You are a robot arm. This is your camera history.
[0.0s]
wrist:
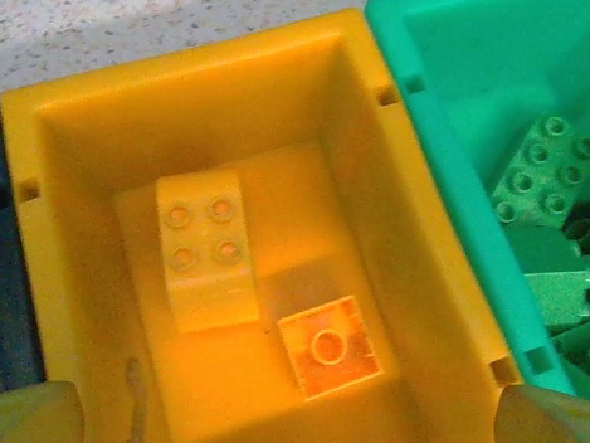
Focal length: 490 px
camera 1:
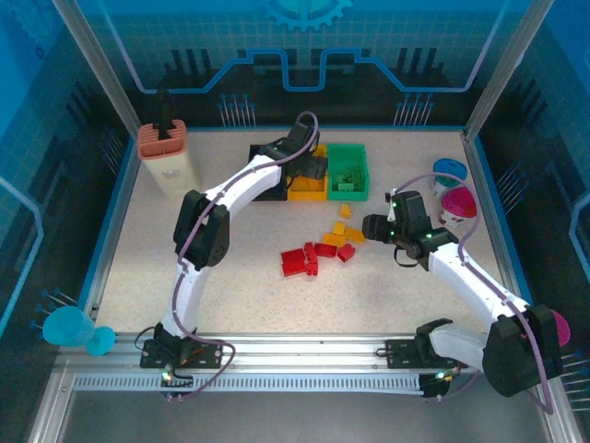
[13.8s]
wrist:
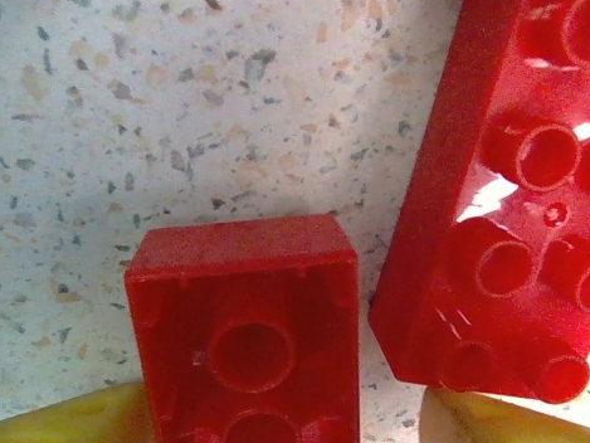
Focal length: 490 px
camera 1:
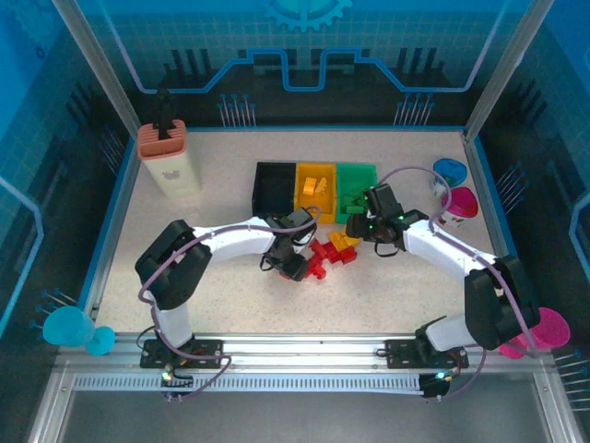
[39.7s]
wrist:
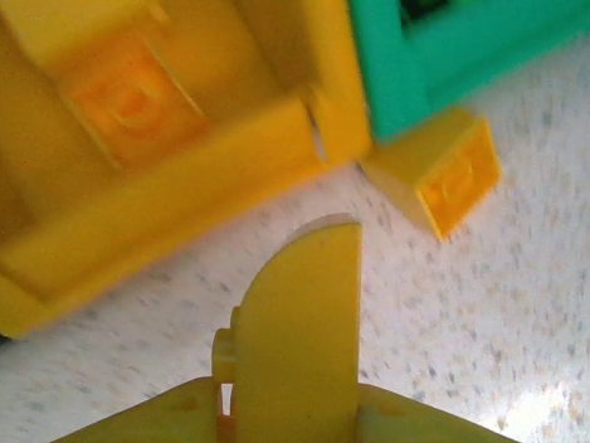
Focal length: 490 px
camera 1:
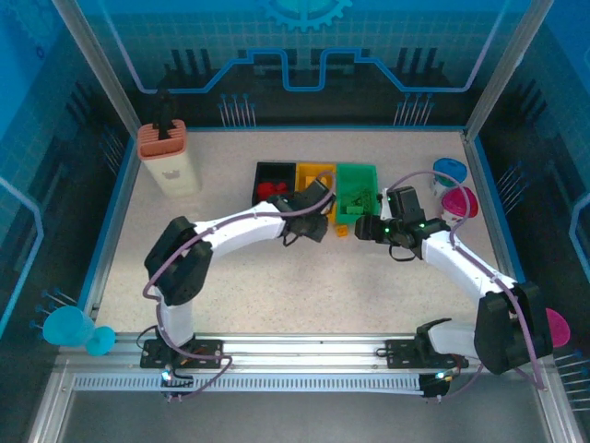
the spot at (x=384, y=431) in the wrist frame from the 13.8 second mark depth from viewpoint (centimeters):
10.6
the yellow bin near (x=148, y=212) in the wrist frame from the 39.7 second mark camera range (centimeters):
13.3
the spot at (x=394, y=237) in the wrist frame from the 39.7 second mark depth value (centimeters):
17.6
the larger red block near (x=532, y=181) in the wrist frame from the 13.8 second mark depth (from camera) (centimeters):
6.8
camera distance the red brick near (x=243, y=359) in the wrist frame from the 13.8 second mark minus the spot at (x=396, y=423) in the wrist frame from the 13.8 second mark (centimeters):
-3.5
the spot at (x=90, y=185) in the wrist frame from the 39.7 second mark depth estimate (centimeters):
16.8
